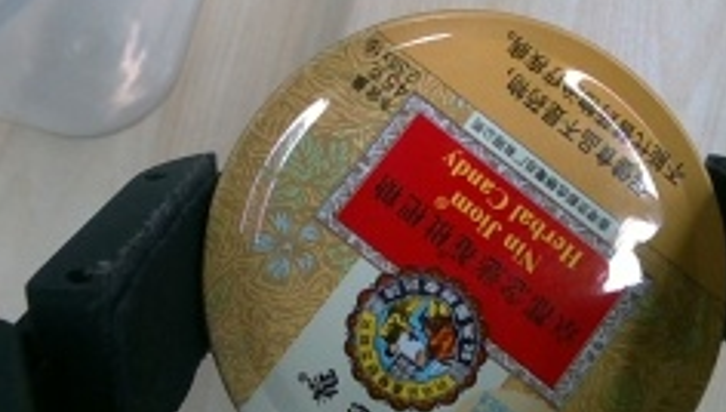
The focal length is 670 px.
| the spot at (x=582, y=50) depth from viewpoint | 84 mm |
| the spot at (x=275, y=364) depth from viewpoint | 85 mm |
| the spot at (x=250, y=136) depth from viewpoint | 86 mm |
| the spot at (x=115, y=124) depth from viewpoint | 204 mm |
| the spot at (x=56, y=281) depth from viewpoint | 68 mm |
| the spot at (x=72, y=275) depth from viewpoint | 70 mm |
